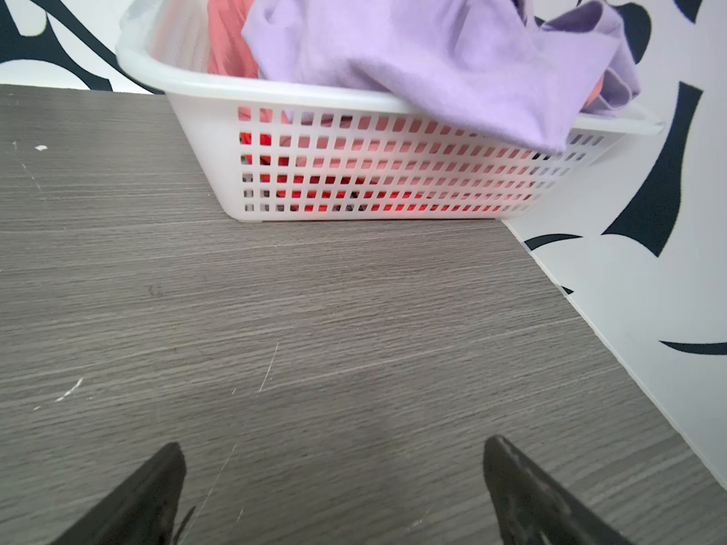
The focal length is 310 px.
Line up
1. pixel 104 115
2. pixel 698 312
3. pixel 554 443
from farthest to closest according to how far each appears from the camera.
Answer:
1. pixel 104 115
2. pixel 698 312
3. pixel 554 443

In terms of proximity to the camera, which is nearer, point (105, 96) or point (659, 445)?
point (659, 445)

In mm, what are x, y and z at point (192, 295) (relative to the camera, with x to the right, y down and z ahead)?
(-106, 13, 179)

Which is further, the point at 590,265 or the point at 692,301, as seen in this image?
the point at 590,265

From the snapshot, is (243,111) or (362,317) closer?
(243,111)

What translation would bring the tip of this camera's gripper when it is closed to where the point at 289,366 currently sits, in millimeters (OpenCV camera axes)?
(-33, -2, 75)

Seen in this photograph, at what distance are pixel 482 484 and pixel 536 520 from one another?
0.09 metres

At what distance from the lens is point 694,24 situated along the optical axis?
0.777 feet

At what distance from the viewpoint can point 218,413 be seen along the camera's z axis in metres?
0.14

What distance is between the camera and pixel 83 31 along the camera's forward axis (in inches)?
11.12

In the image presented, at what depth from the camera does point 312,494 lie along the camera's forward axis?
0.441 feet

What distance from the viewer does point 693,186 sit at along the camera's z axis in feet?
0.80

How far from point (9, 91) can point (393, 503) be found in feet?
1.51

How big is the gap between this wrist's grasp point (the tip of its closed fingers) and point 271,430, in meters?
0.07

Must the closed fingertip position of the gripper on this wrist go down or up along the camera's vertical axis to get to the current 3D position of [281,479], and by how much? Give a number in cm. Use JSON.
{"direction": "down", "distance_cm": 3.6}

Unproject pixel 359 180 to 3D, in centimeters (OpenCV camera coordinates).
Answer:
(-0.5, -6.0, 21.6)

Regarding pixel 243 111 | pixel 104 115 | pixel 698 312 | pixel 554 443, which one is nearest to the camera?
pixel 243 111

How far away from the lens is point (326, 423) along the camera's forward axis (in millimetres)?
154

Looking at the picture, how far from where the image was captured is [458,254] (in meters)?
0.26

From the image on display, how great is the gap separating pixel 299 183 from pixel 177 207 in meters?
0.10

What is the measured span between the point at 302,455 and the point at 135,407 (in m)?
0.08

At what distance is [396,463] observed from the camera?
0.497ft

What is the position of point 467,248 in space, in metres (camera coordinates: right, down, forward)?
(0.088, -0.019, 0.273)

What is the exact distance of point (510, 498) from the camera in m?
0.08

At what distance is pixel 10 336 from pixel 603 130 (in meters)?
0.36

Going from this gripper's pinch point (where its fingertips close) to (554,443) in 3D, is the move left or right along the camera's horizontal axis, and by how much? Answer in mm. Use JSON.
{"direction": "right", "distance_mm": 115}

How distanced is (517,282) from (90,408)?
287mm
